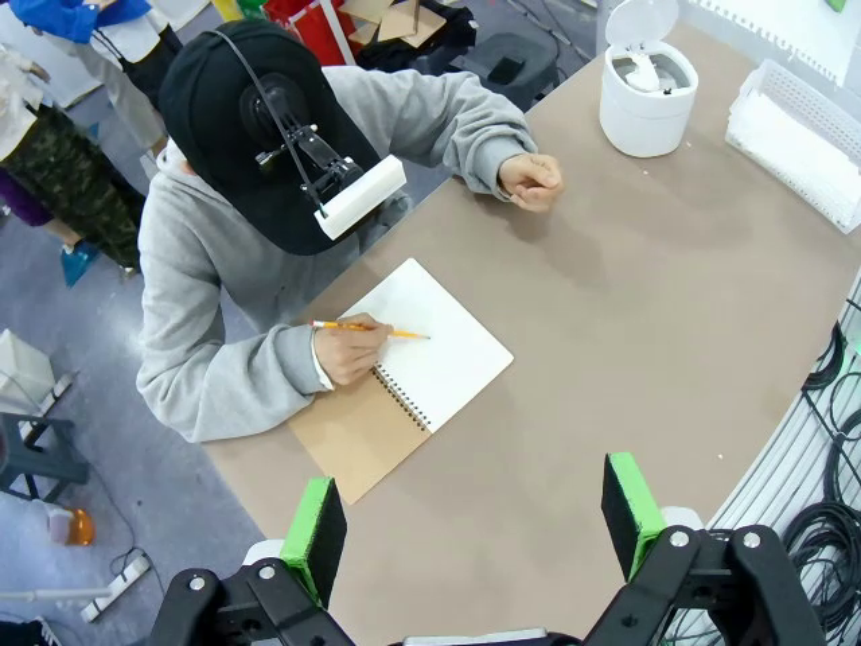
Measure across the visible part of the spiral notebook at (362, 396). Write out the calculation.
True size ≈ 28.2 cm
Edges: (305, 447), (464, 307)
Size in pixels = √((464 - 305)² + (447 - 307)²) = 212 px
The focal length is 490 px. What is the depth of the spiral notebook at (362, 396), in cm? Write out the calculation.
Distance = focal length · true size / size in pixels = 490 · 28.2 / 212 = 65.2 cm
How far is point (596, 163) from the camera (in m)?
0.69
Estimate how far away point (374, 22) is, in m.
1.79
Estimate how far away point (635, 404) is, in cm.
56.5
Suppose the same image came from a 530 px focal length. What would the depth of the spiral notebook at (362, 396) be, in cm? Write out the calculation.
Distance = focal length · true size / size in pixels = 530 · 28.2 / 212 = 70.5 cm
